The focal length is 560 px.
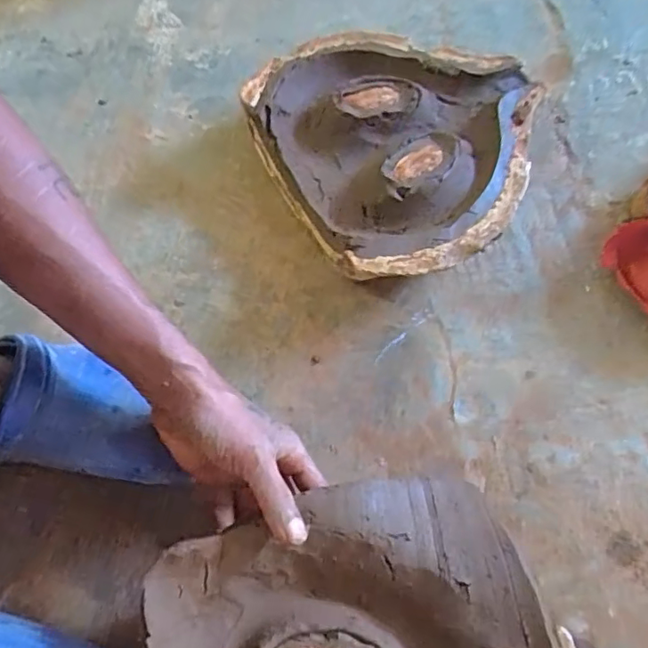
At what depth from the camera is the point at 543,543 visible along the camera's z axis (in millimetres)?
424

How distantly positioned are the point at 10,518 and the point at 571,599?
0.442m

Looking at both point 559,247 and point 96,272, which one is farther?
point 559,247

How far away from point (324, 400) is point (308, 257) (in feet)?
0.457

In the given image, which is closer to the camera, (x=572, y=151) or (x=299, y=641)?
(x=299, y=641)

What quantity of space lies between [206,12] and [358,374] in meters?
0.497

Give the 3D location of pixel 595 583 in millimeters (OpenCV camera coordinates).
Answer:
(200, 192, 411)

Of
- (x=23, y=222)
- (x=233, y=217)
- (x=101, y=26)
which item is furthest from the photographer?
(x=101, y=26)

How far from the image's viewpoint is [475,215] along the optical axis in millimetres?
474

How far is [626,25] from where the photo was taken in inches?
24.37

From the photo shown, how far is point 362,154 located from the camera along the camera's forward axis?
52.1 cm

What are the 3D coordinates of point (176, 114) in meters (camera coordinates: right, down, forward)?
(-0.163, -0.232, 0.615)

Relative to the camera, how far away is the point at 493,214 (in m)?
0.470

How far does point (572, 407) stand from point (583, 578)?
0.130 meters

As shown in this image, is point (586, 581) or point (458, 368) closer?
point (586, 581)

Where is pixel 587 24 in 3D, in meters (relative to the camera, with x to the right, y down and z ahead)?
(0.300, -0.340, 0.632)

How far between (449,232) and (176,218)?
271mm

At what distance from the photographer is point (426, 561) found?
14.66 inches

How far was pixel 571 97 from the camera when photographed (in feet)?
1.912

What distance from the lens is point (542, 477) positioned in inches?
17.41

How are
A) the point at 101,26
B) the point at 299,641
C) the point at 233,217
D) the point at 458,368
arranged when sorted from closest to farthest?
the point at 299,641
the point at 458,368
the point at 233,217
the point at 101,26

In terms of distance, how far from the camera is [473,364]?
0.485 meters

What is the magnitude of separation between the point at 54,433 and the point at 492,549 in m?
0.323
